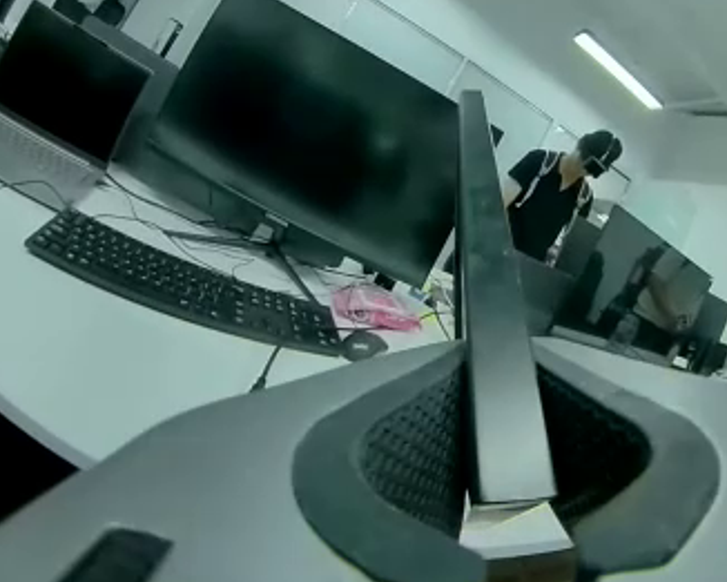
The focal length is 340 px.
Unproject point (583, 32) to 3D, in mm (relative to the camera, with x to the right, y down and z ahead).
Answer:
(1661, -2032, 1723)

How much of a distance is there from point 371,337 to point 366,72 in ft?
1.496

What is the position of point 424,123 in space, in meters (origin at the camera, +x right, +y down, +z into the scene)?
(0.098, -0.298, 0.550)

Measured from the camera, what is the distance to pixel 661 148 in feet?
9.098

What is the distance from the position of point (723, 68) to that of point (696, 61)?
0.966 ft

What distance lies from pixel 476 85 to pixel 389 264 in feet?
9.382

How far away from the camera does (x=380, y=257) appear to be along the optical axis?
0.655 metres

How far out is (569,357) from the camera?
86 mm

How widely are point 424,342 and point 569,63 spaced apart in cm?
353.5

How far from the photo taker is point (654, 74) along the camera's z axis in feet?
7.310

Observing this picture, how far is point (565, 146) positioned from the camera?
2840mm

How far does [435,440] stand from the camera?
0.300 ft

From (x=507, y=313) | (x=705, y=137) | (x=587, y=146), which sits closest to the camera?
(x=507, y=313)

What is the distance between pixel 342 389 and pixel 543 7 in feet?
12.801

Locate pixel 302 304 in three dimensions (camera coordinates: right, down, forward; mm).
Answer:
(-99, 23, 588)

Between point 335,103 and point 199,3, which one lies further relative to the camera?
point 199,3

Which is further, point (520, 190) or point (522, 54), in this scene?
point (522, 54)

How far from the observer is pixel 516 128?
9.111ft

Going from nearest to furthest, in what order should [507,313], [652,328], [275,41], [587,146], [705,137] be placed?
[507,313], [275,41], [652,328], [587,146], [705,137]

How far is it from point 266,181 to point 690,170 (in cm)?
424.3

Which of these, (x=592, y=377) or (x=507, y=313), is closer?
(x=592, y=377)

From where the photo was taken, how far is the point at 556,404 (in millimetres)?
82

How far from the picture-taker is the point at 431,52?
2.514 metres
